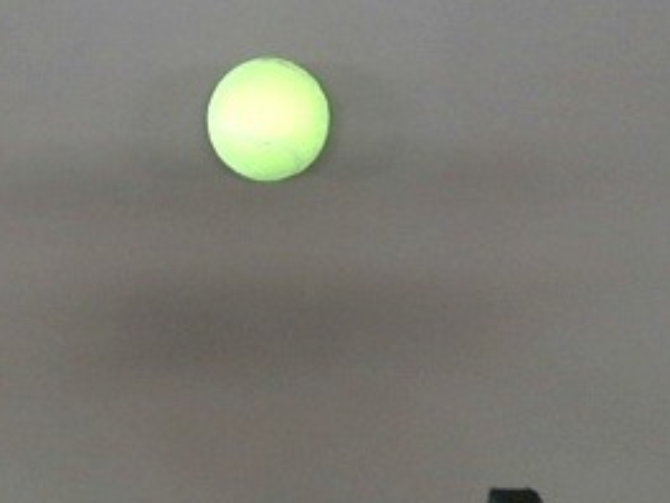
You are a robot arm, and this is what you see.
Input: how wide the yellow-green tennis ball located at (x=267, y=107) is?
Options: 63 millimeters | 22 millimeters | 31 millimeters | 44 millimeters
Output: 63 millimeters
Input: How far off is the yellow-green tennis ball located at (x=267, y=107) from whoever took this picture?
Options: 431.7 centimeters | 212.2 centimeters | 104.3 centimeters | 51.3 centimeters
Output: 51.3 centimeters
